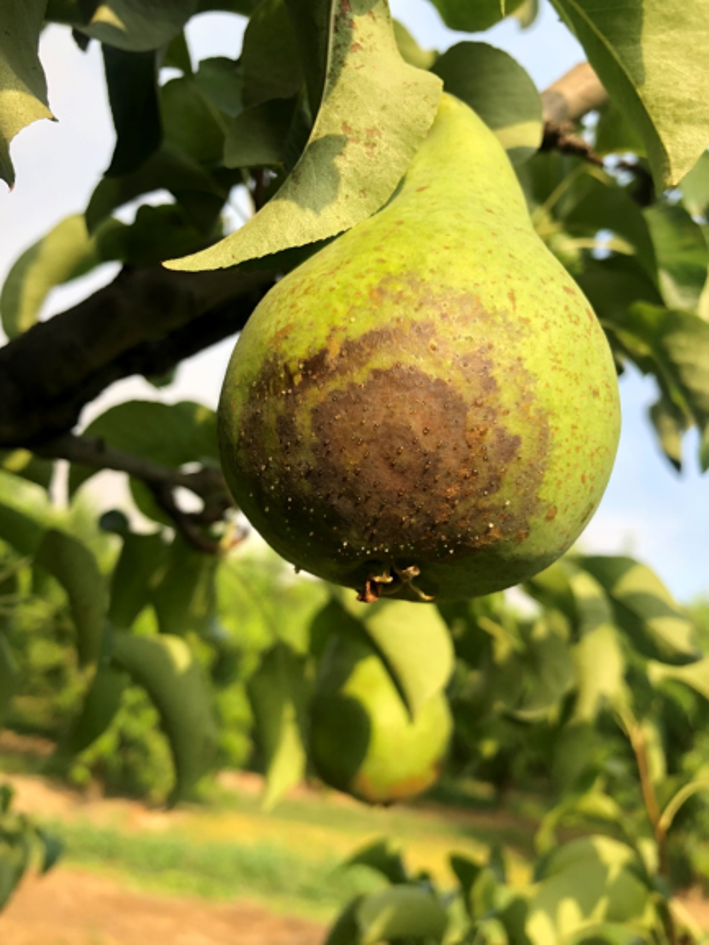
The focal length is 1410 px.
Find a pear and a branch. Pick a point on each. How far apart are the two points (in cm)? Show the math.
Pear: pixel (426, 390), depth ≈ 24.7 cm
Branch: pixel (156, 483), depth ≈ 40.5 cm
Offset in the image plane ≈ 7.2 cm
Depth offset = 40.5 - 24.7 = 15.8 cm
Total distance = sqrt(offset in the image plane^2 + depth offset^2) = sqrt(7.2^2 + 15.8^2) = 17.4 cm
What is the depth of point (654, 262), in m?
0.350
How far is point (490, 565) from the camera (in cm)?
25.7
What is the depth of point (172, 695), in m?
0.427
